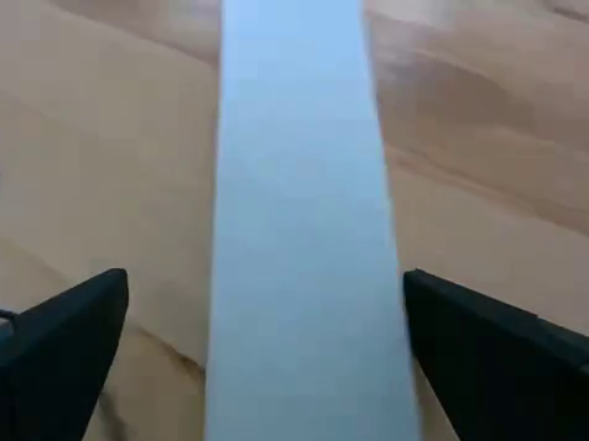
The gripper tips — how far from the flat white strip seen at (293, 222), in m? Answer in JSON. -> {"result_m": 0.019}
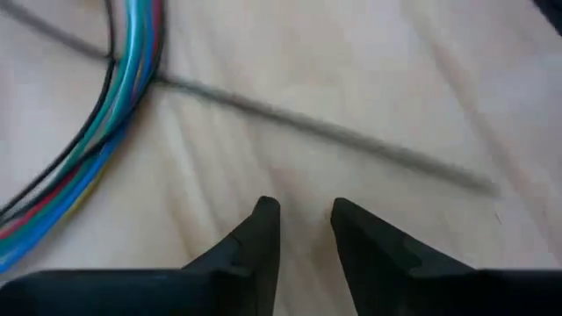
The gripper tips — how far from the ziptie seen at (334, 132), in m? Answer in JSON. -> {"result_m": 0.032}
